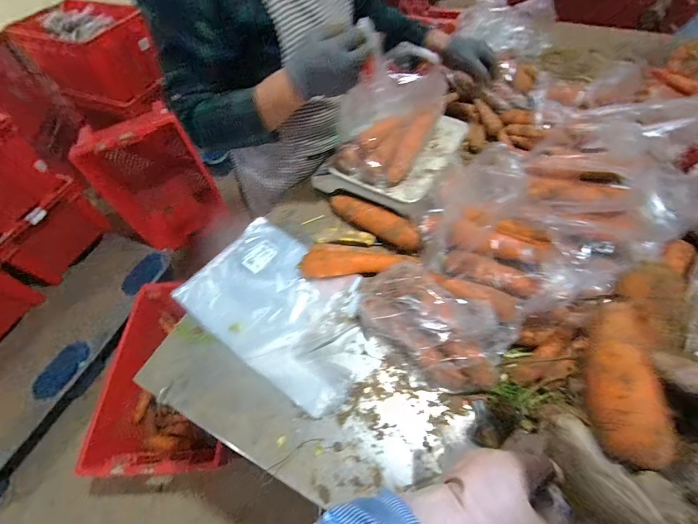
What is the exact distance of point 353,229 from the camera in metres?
0.67

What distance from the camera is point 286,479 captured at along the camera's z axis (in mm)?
445

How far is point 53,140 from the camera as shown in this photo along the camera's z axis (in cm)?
176.3

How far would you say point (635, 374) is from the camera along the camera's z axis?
0.21 meters

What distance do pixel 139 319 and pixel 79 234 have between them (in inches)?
24.89

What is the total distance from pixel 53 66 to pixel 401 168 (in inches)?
77.40

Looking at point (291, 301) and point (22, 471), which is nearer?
point (291, 301)

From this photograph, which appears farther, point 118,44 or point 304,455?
point 118,44

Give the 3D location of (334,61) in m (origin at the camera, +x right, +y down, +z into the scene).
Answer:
(-0.021, -0.297, 0.460)

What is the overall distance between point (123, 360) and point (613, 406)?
1.34 metres

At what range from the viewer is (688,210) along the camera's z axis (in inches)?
21.26

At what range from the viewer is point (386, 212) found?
0.62 meters

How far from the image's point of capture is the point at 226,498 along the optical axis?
1084 millimetres

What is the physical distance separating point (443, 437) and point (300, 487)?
0.715 ft

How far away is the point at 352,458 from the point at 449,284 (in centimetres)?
30.8

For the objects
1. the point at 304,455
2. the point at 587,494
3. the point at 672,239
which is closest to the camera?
the point at 587,494

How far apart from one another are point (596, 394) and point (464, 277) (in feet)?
1.09

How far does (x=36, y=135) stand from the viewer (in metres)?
1.75

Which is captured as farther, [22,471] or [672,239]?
[22,471]

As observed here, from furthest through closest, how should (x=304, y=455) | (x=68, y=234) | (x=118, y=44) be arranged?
(x=118, y=44), (x=68, y=234), (x=304, y=455)

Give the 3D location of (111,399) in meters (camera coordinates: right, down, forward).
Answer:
(-0.806, 0.467, 1.054)

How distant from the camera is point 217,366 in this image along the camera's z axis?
0.53m

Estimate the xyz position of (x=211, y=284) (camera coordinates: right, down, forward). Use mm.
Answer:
(-273, 45, 619)
